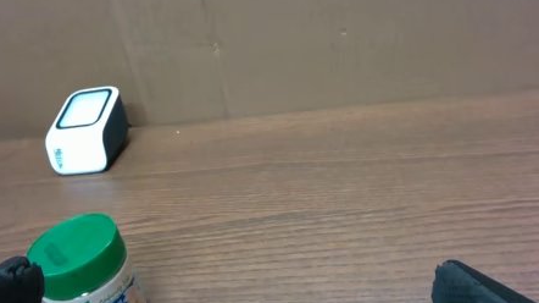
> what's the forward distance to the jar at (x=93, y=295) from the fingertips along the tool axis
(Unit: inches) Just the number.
5.1
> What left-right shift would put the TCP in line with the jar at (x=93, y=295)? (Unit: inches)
4.2 left
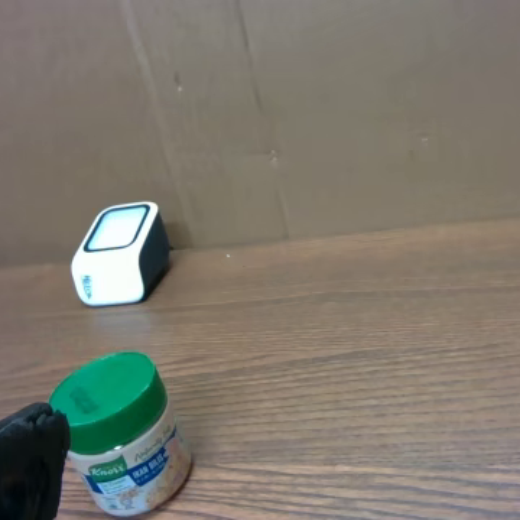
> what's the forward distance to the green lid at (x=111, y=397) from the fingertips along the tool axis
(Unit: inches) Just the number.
5.7
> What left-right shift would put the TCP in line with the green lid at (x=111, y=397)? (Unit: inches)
4.6 left
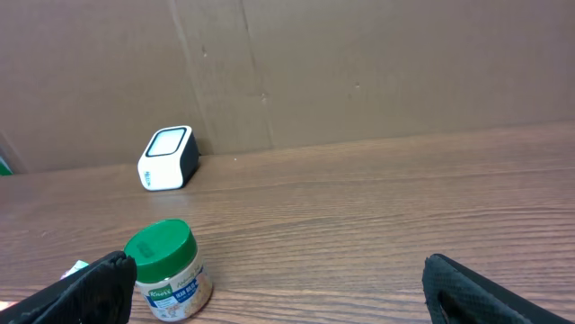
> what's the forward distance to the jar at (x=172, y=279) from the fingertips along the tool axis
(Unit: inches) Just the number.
5.1
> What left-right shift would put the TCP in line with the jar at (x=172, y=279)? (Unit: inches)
4.2 left
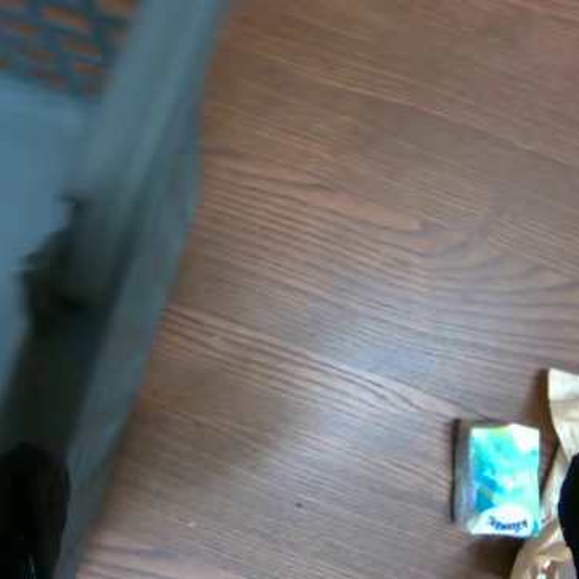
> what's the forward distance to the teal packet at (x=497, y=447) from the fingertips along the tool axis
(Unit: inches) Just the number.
7.8
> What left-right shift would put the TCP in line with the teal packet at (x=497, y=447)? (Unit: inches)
5.0 right
